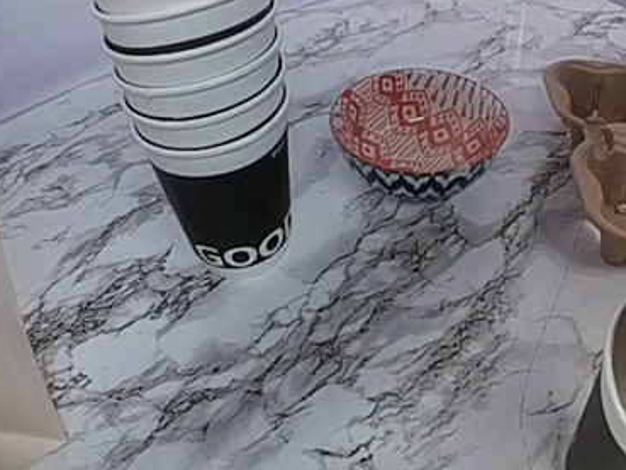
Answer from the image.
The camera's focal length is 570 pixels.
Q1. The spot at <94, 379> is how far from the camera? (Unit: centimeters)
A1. Approximately 31.4 cm.

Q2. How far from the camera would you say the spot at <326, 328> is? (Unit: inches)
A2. Approximately 12.7 in.

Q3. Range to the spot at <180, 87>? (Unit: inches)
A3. 9.7 in or so.

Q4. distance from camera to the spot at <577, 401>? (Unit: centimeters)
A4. Depth: 27.2 cm.

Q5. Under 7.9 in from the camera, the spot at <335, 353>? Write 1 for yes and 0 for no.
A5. 0

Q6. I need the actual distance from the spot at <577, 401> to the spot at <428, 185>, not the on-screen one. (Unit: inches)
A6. roughly 6.0 in

